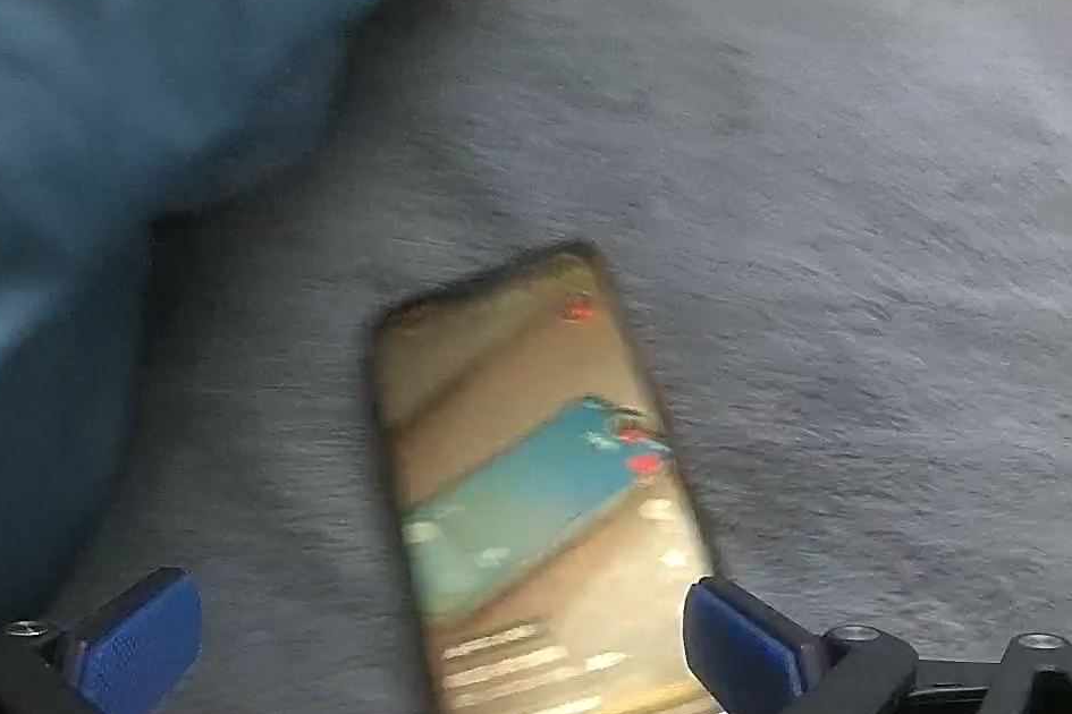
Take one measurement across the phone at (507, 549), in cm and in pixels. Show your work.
Physical size ~ 7.1 cm
Endpoints: (405, 573), (695, 506)
Size in the image = sqrt((695 - 405)**2 + (573 - 506)**2) = 298 px
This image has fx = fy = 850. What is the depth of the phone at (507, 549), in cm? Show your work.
Depth = focal length * physical size / size in the image = 850 * 7.1 / 298 = 20.3 cm
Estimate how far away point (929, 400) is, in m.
0.19
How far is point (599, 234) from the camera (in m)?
0.24
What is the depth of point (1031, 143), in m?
0.21
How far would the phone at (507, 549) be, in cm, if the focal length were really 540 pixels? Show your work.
Depth = focal length * physical size / size in the image = 540 * 7.1 / 298 = 12.9 cm
